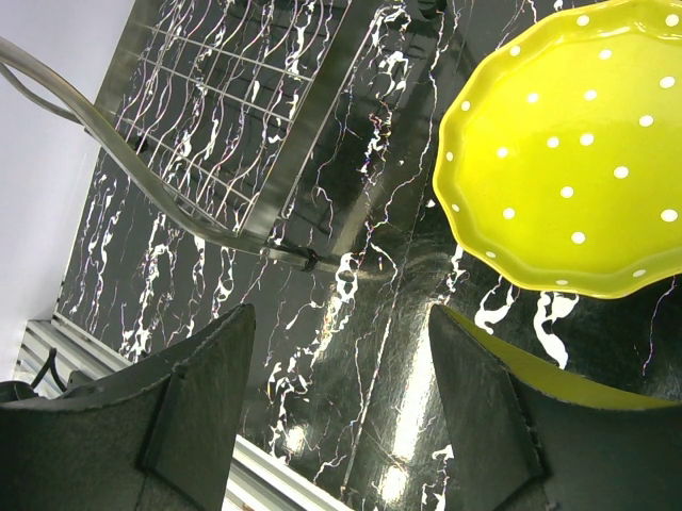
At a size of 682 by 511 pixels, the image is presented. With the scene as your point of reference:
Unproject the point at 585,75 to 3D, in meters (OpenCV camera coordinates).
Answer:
(0.164, -0.126, 0.281)

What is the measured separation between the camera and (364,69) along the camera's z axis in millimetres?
400

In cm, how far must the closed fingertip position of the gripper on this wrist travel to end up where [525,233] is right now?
19.0

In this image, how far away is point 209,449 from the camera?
0.100 m

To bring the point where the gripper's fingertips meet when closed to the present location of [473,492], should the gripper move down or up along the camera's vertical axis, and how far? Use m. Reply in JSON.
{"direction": "down", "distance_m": 0.037}

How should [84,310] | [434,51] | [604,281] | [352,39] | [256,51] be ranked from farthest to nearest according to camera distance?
[84,310] > [256,51] > [434,51] > [352,39] > [604,281]

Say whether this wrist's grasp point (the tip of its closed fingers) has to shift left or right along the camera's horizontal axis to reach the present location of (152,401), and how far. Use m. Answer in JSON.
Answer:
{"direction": "left", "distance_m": 0.032}

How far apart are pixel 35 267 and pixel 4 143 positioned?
20.9cm

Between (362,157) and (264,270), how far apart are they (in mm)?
152

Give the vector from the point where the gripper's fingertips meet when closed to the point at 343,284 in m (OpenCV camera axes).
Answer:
(0.000, 0.003, 0.225)

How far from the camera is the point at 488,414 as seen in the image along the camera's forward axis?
89mm

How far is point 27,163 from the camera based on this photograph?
676 mm

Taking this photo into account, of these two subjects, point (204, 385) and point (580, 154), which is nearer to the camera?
point (204, 385)

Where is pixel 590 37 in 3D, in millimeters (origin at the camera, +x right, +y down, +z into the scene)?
(168, -152, 282)

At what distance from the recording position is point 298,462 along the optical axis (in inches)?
14.59

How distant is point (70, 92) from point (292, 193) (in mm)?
240

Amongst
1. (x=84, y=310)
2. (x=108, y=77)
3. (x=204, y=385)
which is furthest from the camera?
(x=84, y=310)

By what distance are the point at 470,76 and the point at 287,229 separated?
217mm

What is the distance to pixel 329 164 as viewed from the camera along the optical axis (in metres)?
0.405

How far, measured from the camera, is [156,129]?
1.940 ft

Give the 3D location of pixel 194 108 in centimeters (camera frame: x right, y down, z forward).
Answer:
(-19.9, -20.1, 54.7)

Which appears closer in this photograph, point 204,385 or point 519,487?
point 519,487

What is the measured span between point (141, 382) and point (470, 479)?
8.0cm

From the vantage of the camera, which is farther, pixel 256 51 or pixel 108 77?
pixel 108 77

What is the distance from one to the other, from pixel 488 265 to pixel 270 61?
0.348 metres

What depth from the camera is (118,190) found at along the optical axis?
62.5 cm

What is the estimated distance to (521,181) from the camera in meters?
0.293
